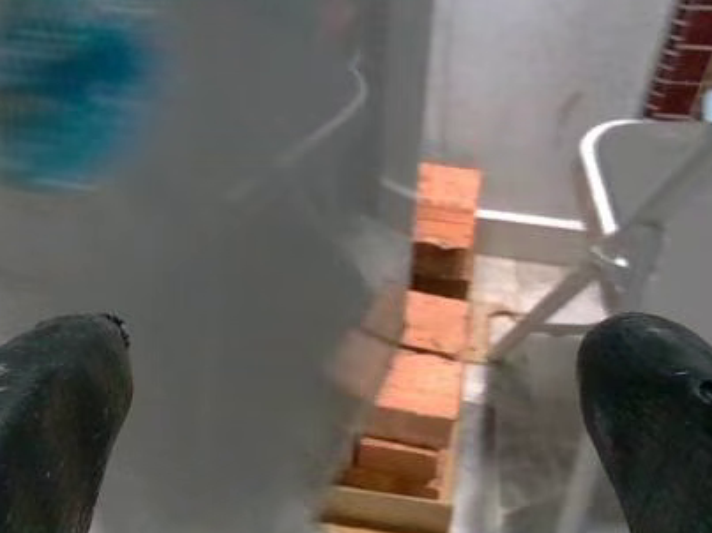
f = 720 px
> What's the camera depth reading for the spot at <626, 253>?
about 0.547 metres
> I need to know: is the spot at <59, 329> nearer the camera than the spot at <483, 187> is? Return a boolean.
true
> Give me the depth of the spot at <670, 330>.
about 0.092 metres
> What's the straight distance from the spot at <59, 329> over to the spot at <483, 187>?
about 1.093 metres
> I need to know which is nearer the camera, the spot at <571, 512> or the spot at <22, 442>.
the spot at <22, 442>
